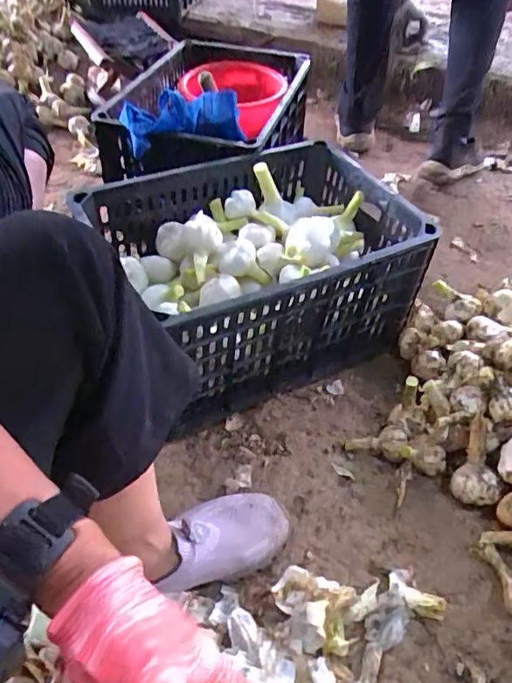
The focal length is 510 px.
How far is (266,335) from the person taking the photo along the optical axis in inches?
25.97

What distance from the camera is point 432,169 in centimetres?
102.5

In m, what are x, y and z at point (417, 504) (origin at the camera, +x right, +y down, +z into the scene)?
(0.203, 0.205, 0.648)

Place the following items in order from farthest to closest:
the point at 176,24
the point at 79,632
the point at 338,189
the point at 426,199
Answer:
the point at 176,24 > the point at 426,199 > the point at 338,189 > the point at 79,632

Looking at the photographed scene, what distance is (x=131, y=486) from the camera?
1.516ft

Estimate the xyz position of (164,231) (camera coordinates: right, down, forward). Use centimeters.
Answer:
(-13.6, -16.4, 76.4)

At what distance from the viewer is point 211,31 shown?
1315 millimetres

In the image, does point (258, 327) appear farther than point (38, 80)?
No

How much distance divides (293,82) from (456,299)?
0.489 metres

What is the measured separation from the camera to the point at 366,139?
110.4 centimetres

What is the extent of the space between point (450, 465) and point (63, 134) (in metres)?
1.111

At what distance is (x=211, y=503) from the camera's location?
0.598 meters

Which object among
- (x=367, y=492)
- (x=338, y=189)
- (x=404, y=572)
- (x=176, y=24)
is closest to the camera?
(x=404, y=572)

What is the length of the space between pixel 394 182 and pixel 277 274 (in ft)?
1.635

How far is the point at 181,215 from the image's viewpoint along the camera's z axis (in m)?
0.777

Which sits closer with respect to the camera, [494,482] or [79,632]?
[79,632]

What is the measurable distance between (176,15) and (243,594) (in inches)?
57.49

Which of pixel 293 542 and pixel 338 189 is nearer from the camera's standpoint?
pixel 293 542

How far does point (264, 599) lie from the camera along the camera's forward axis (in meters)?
0.567

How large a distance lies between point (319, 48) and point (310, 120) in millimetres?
195

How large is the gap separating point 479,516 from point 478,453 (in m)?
0.076

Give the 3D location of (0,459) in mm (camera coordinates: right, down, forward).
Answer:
(-146, 68, 294)

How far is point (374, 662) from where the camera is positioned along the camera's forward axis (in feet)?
1.722
